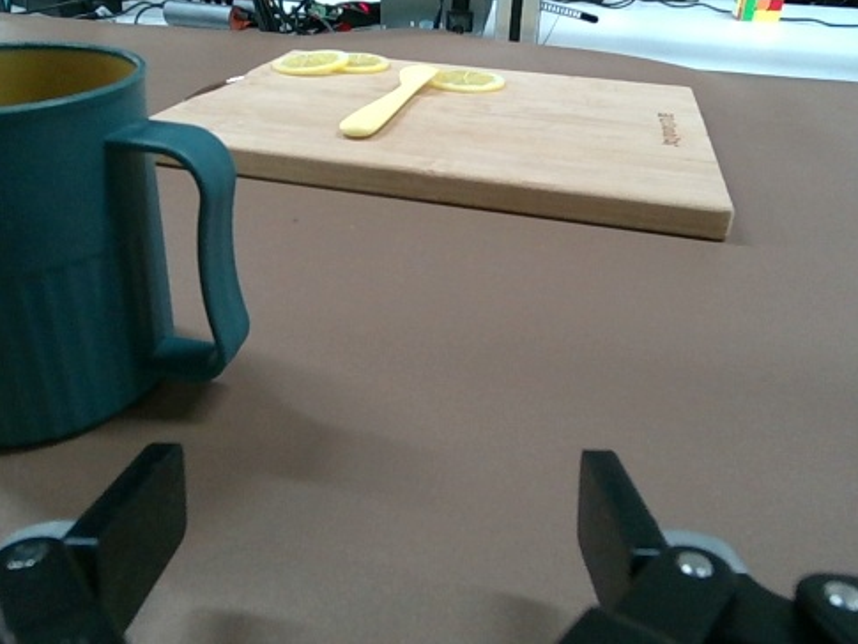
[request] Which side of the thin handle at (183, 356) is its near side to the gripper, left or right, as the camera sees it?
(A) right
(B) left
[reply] A
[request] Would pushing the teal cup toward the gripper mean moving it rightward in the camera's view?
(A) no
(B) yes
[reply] B
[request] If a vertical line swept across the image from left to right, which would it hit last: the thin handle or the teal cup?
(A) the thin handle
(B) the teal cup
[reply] A
